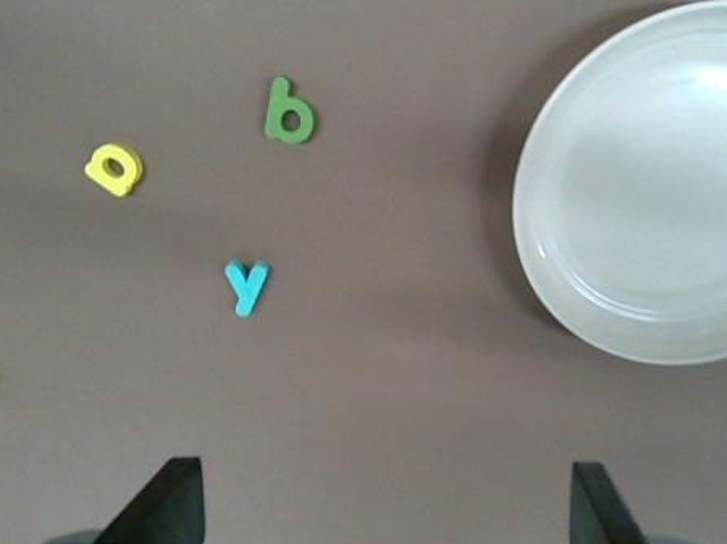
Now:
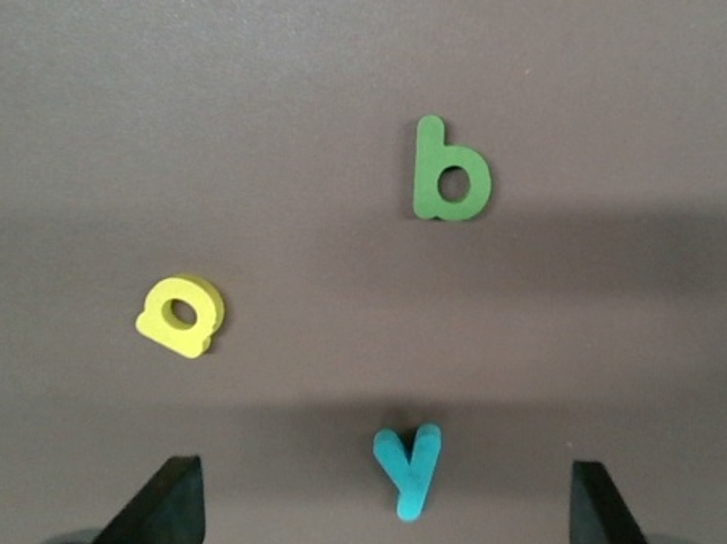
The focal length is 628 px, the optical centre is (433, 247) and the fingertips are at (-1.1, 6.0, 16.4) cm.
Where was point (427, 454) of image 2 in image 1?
[257, 278]
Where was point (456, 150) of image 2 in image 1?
[294, 101]
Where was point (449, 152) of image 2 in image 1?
[290, 101]
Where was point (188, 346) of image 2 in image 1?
[116, 188]
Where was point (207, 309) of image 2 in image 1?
[131, 167]
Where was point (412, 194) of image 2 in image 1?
[265, 122]
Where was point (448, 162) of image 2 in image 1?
[288, 107]
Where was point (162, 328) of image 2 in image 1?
[101, 174]
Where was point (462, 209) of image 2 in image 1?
[294, 136]
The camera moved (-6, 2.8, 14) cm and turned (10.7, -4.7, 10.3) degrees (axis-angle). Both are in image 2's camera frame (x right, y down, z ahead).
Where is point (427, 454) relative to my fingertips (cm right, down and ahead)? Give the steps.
Same point in image 1: (257, 278)
Lens distortion: small
With the camera's turn undone = (257, 278) rotated by (-10.7, 4.7, -10.3) degrees = (326, 423)
Shift in x = 326 - 427 = -101 px
Pixels from centre = 326 - 433 = -107 px
Depth = (focal length * move right - pixels from centre * move ahead) / shift = (628 * (-6) - (-107) * 14) / (-101) = (-3768 - (-1498)) / (-101) = -2270 / (-101) = 22.5 cm
Right of the camera = (x - centre x) * depth / focal length = (427 - 433) * 22.5 / 628 = -0.2 cm
Down from the camera = (y - centre y) * depth / focal length = (454 - 247) * 22.5 / 628 = 7.4 cm
Offset = (right, down, depth) - fingertips = (-0.2, 7.4, 22.5) - (-1.1, 6.0, 16.4) = (0.9, 1.4, 6.1) cm
Between the fingers? no
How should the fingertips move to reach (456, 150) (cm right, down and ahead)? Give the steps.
Same point in image 1: (294, 101)
Lens distortion: small
With the camera's turn undone = (294, 101) rotated by (-10.7, 4.7, -10.3) degrees = (337, 243)
Shift in x = 337 - 456 = -119 px
Pixels from centre = 337 - 433 = -96 px
Depth = (focal length * move right - pixels from centre * move ahead) / shift = (628 * (-6) - (-96) * 14) / (-119) = (-3768 - (-1344)) / (-119) = -2424 / (-119) = 20.4 cm
Right of the camera = (x - centre x) * depth / focal length = (456 - 433) * 20.4 / 628 = 0.7 cm
Down from the camera = (y - centre y) * depth / focal length = (150 - 247) * 20.4 / 628 = -3.2 cm
Offset = (right, down, depth) - fingertips = (0.7, -3.2, 20.4) - (-1.1, 6.0, 16.4) = (1.8, -9.2, 4.0) cm
Between the fingers? no
